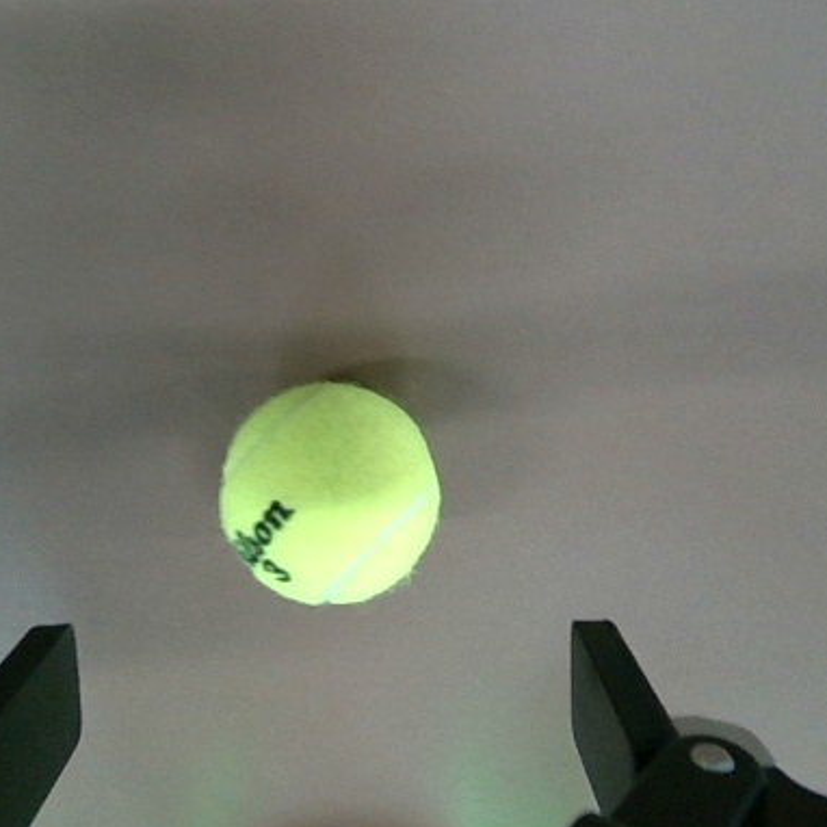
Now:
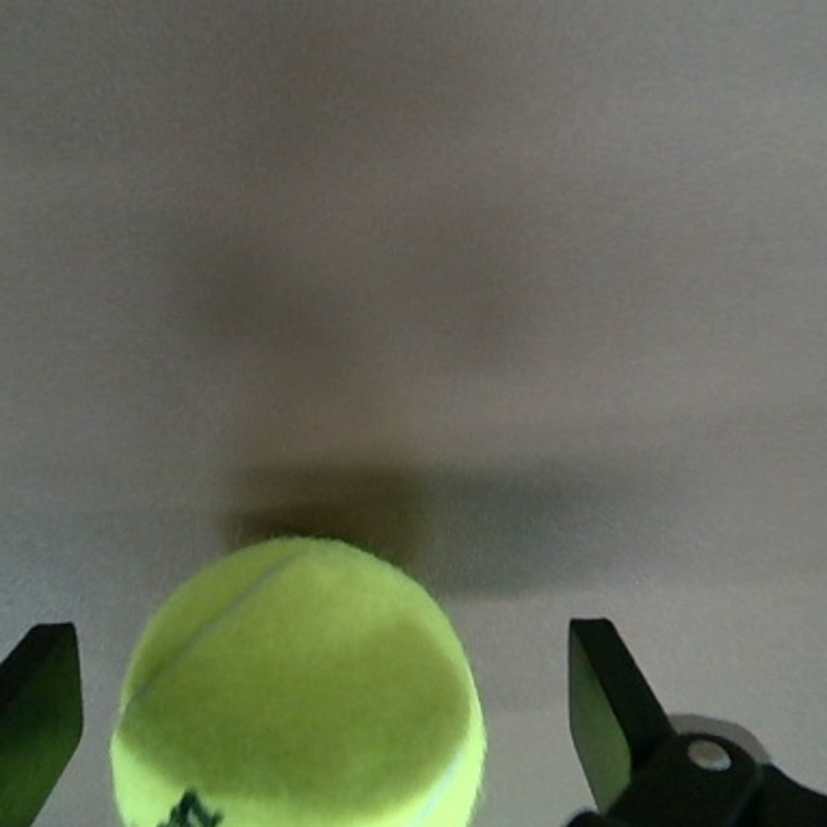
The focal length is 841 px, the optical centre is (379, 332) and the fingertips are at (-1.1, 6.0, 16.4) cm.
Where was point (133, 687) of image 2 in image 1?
[237, 454]
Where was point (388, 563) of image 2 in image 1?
[385, 395]
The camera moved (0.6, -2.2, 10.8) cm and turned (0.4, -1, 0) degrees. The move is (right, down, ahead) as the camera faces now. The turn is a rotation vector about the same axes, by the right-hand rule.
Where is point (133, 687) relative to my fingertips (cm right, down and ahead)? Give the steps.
In image 1: (237, 454)
Lens distortion: small
Corrected for the turn = (237, 454) rotated by (-0.4, 1, 0) degrees = (252, 460)
Parallax in y = 460 - 687 = -227 px
Pixels from centre = 460 - 332 = 128 px
Depth = (focal length * move down - pixels from centre * move ahead) / parallax = (841 * (-2.2) - 128 * 10.8) / (-227) = (-1850.2 - 1382.4) / (-227) = -3232.6 / (-227) = 14.2 cm
Right of the camera = (x - centre x) * depth / focal length = (133 - 379) * 14.2 / 841 = -4.2 cm
Down from the camera = (y - centre y) * depth / focal length = (687 - 332) * 14.2 / 841 = 6.0 cm
From the fingertips = (right, down, depth) - fingertips = (-4.2, 6.0, 14.2) - (-1.1, 6.0, 16.4) = (-3.1, 0.0, -2.2) cm
Between the fingers? maybe
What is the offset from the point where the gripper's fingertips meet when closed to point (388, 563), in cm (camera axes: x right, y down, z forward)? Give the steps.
In image 1: (385, 395)
Lens distortion: small
Corrected for the turn = (385, 395) rotated by (-0.4, 1, 0) degrees = (400, 401)
Parallax in y = 401 - 563 = -162 px
Pixels from centre = 401 - 332 = 69 px
Depth = (focal length * move down - pixels from centre * move ahead) / parallax = (841 * (-2.2) - 69 * 10.8) / (-162) = (-1850.2 - 745.2) / (-162) = -2595.4 / (-162) = 16.0 cm
Right of the camera = (x - centre x) * depth / focal length = (388 - 379) * 16.0 / 841 = 0.2 cm
Down from the camera = (y - centre y) * depth / focal length = (563 - 332) * 16.0 / 841 = 4.4 cm
From the fingertips = (right, down, depth) - fingertips = (0.2, 4.4, 16.0) - (-1.1, 6.0, 16.4) = (1.3, -1.6, -0.4) cm
Between the fingers? maybe
